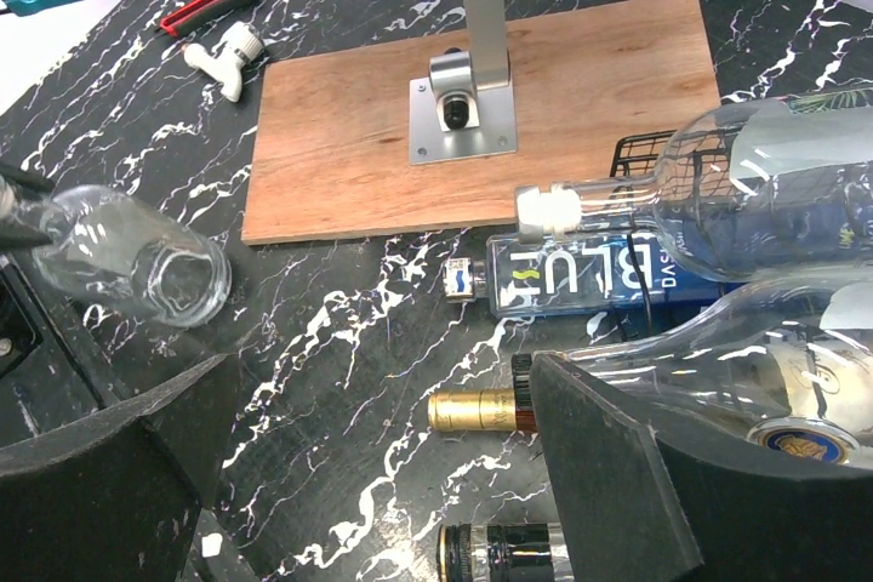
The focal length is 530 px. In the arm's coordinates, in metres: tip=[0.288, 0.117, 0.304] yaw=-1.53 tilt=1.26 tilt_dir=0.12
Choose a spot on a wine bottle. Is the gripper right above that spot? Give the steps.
Wine bottle: at (770, 194)
Spot straight below the gripper: (477, 454)
Offset right in the picture: about 0.159 m
Offset up in the picture: about 0.094 m
Picture right, in the arm's axes = (cos(yaw), sin(yaw)) = (cos(-1.53), sin(-1.53)) = (0.041, -0.999)
Picture up, in the arm's axes = (-sin(yaw), cos(yaw)) = (0.999, 0.041)
Move = offset right * picture right + offset up * picture up = 0.159 * (0.041, -0.999) + 0.094 * (0.999, 0.041) = (0.100, -0.155) m
New position = tip + move = (0.288, 0.117) + (0.100, -0.155) = (0.388, -0.038) m
Length of the move = sqrt(0.100^2 + (-0.155)^2) = 0.184 m
Lined up (within 0.02 m)? 0.184 >= 0.02, so no
